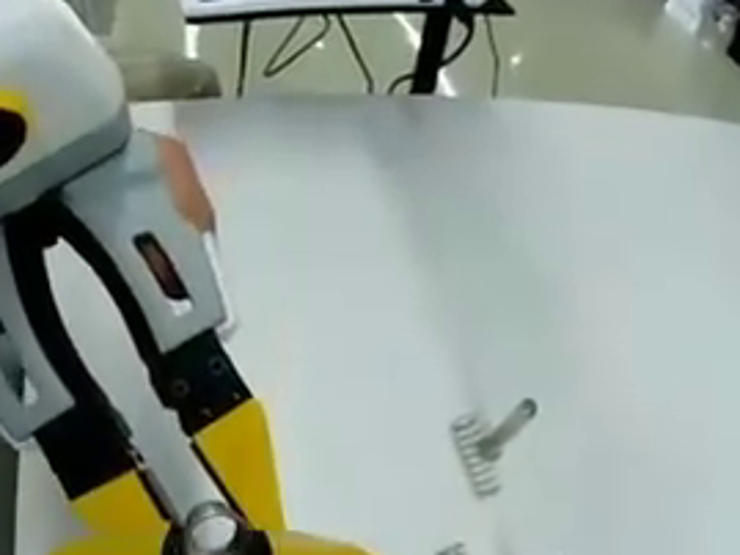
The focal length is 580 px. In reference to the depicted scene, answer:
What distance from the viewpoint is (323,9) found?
43.1cm

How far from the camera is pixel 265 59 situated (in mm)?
2166

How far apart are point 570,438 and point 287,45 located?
2206 millimetres

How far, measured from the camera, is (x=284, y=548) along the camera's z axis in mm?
100

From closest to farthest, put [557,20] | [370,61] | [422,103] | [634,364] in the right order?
1. [634,364]
2. [422,103]
3. [370,61]
4. [557,20]

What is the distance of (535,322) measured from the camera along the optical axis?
1.420 ft

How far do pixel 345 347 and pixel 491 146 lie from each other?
295 mm

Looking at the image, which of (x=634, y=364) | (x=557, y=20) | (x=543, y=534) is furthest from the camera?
(x=557, y=20)

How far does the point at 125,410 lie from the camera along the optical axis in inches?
12.47

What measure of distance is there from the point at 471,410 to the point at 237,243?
0.674ft

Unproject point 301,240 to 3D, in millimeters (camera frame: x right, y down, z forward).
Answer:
(-51, -28, 436)

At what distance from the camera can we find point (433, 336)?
1.324ft

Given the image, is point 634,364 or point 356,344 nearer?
point 356,344

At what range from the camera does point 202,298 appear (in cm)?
15.7

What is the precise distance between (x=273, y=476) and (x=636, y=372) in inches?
14.20

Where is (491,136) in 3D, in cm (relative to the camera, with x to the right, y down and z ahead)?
(13.0, -14.3, 58.6)

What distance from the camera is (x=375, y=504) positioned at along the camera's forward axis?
31.8 cm

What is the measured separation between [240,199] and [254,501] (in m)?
0.334

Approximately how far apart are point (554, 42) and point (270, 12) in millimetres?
2937

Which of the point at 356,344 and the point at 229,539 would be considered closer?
the point at 229,539

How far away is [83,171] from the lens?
14.8cm

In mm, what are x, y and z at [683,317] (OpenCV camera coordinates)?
(291, 34, 477)
